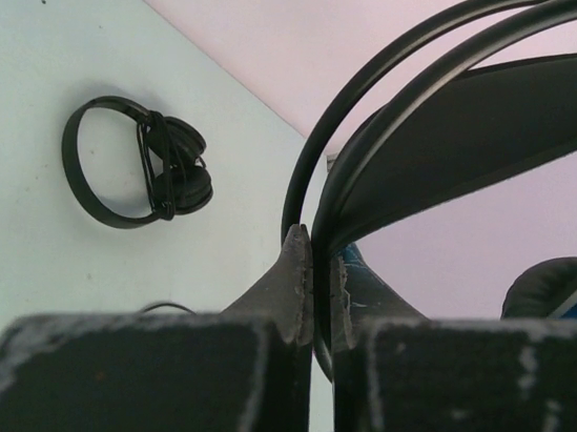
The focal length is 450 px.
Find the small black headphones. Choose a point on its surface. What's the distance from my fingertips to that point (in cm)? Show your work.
Where the fingertips would meet: at (323, 235), depth: about 14.9 cm
Small black headphones: at (181, 190), depth: about 52.9 cm
Ahead = object depth - fingertip depth = 52.9 - 14.9 = 38.0 cm
Right of the fingertips: about -17.3 cm
Down from the fingertips: about -0.7 cm
Straight-line distance = sqrt(ahead^2 + right^2 + down^2) = sqrt(38.0^2 + (-17.3)^2 + (-0.7)^2) = 41.8 cm
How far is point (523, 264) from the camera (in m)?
0.836
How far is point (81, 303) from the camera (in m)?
0.447
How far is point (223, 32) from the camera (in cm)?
68.6
